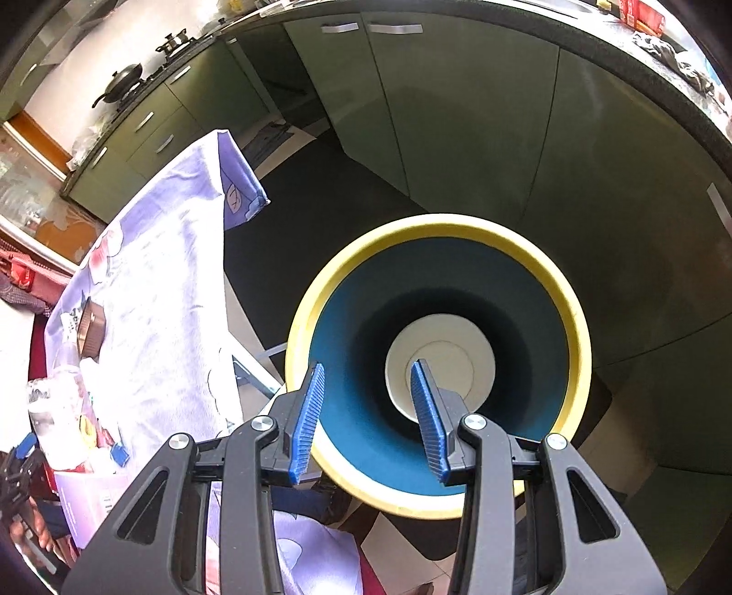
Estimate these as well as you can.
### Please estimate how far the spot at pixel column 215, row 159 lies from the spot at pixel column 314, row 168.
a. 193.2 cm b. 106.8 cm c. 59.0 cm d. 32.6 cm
b. 106.8 cm

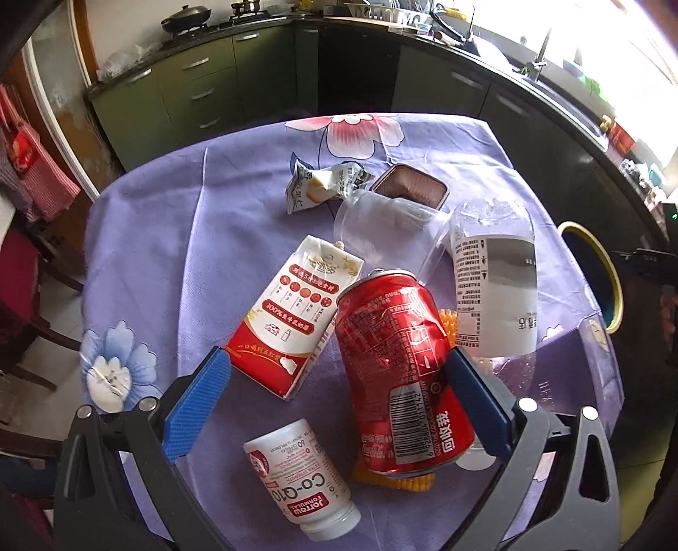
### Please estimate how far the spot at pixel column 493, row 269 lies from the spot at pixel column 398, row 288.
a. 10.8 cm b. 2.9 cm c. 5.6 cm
c. 5.6 cm

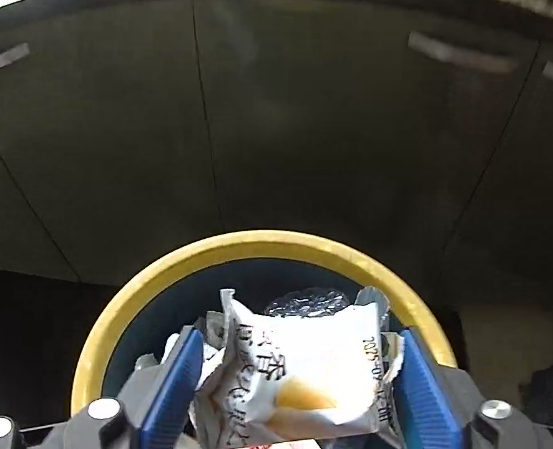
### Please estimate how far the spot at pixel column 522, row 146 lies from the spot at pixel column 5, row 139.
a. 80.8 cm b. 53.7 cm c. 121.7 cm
a. 80.8 cm

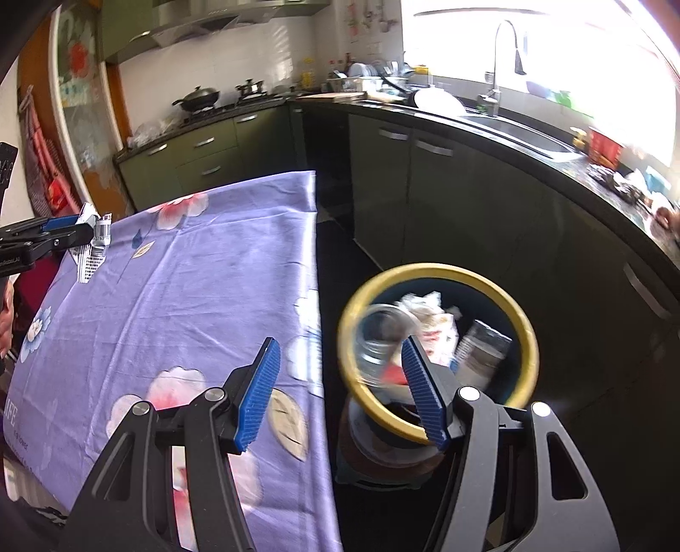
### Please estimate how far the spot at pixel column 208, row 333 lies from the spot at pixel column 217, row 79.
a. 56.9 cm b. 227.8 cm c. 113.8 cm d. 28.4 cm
b. 227.8 cm

